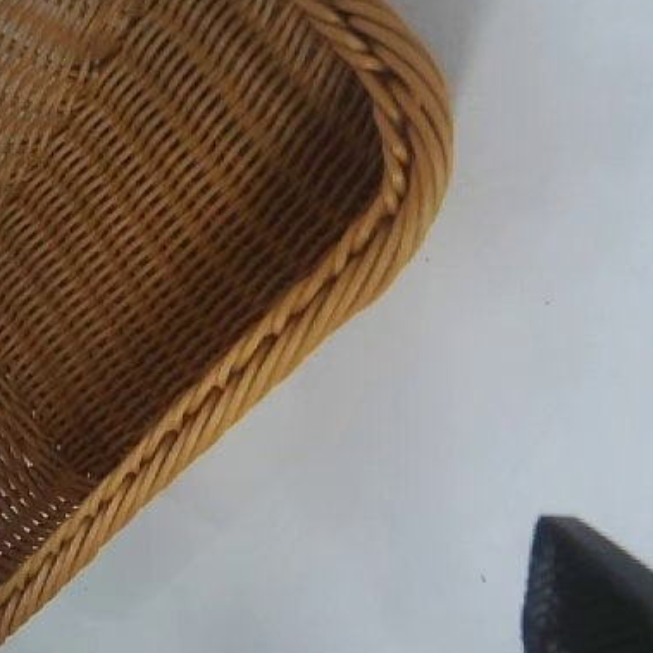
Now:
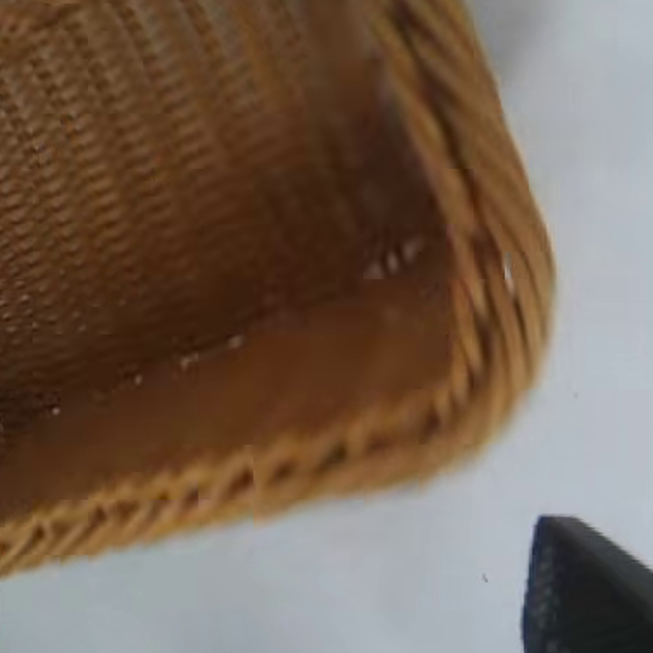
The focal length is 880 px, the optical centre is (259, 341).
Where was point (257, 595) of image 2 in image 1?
[257, 597]
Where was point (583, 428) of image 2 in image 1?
[579, 429]
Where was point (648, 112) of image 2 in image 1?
[642, 116]
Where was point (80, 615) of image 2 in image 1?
[80, 618]
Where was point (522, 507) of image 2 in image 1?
[520, 508]
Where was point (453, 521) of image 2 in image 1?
[451, 522]
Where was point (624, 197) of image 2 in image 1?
[619, 200]
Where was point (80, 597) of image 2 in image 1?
[80, 599]
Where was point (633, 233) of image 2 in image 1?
[627, 236]
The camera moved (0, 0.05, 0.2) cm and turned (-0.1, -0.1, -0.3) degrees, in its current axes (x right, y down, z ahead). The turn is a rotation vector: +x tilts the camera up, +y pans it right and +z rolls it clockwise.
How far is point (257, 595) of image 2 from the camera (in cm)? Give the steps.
In image 1: (257, 597)
Lens distortion: small
Without the rotation = (257, 597) rotated by (0.1, 0.1, 0.3) degrees = (257, 595)
Parallax in x = 257 - 257 = 0 px, too small to triangulate
Depth by eye ≈ 32.7 cm
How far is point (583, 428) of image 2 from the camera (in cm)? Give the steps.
In image 1: (579, 429)
Lens distortion: small
Without the rotation = (579, 429) rotated by (0.1, 0.1, 0.3) degrees = (580, 429)
Parallax in x = 580 - 583 = -3 px, too small to triangulate
Depth by eye ≈ 25.7 cm
